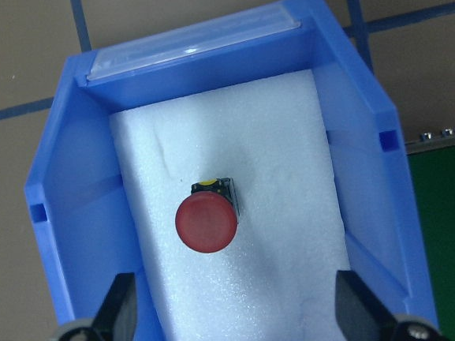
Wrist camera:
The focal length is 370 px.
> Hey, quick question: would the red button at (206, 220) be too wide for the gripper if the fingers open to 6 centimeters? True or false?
false
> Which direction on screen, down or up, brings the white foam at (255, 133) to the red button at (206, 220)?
down
